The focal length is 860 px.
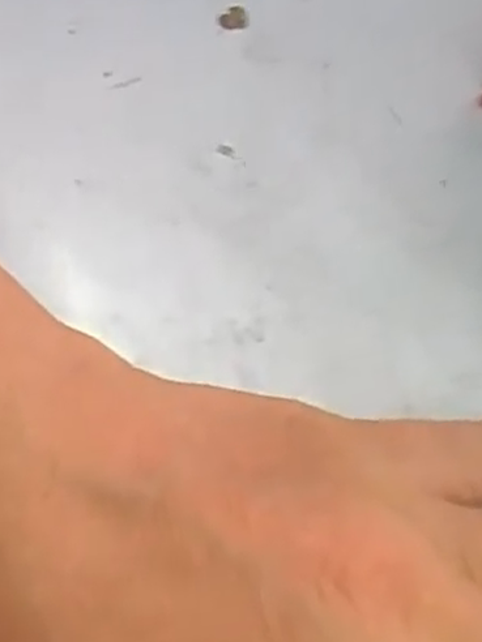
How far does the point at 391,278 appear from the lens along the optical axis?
0.22 m

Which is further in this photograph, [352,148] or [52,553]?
[352,148]

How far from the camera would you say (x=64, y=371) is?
0.16m

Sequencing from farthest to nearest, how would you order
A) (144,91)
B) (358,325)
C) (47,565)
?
(144,91) > (358,325) > (47,565)

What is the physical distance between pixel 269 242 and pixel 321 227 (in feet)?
0.05

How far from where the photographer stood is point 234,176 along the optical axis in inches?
9.05

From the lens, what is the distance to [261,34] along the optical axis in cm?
24.9

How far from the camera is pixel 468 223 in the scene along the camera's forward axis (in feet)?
0.75

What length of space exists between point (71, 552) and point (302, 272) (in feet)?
0.33

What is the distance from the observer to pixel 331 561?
5.81 inches

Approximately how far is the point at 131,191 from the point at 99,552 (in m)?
0.11

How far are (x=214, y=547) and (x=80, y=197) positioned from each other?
0.376 ft

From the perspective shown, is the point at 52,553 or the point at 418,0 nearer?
the point at 52,553

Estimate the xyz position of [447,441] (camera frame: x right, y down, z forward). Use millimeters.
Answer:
(42, 24, 188)

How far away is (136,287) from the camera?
218 millimetres

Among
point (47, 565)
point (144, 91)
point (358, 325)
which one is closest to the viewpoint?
point (47, 565)

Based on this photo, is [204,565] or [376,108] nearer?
[204,565]

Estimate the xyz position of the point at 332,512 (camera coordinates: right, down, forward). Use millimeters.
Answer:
(15, 32, 153)

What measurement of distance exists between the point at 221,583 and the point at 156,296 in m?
0.09

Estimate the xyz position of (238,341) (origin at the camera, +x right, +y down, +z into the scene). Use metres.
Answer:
(-0.001, 0.004, 0.213)

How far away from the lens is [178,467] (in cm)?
15.3

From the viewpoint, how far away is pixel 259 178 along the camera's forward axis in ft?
0.75

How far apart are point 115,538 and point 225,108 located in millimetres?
134
